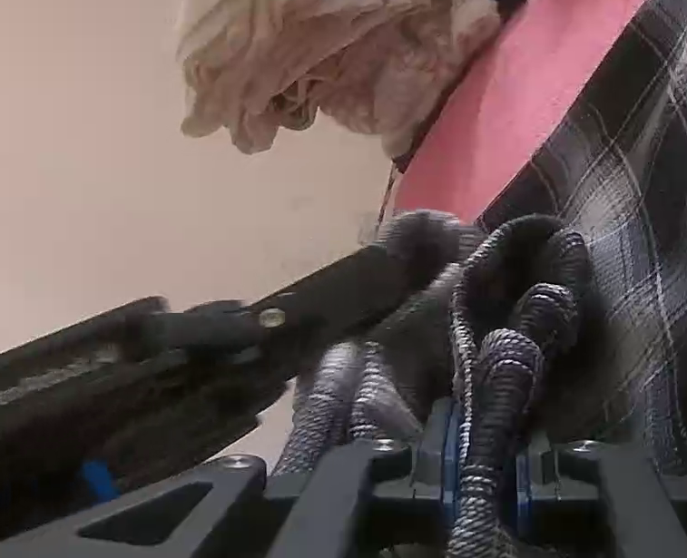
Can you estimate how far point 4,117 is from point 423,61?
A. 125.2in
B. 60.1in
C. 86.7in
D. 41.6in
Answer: D
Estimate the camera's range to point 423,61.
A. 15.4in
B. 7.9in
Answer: A
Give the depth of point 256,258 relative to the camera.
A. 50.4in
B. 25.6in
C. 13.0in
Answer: A
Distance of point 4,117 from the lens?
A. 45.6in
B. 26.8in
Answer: A
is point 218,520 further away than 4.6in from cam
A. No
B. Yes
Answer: A
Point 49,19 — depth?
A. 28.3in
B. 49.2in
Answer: B
